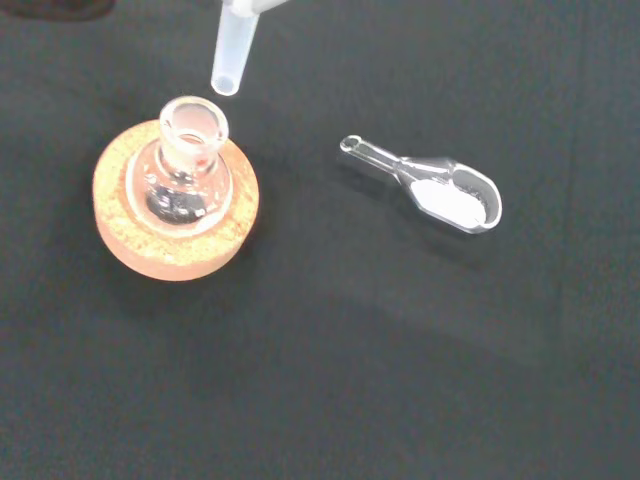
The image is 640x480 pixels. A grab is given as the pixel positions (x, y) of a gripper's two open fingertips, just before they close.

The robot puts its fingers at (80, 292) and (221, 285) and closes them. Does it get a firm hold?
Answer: No

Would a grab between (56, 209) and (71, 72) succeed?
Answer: No

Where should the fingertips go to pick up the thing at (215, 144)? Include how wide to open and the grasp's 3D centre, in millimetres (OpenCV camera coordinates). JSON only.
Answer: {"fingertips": [[81, 129], [283, 190]], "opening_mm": 90, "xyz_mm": [-60, -36, 272]}

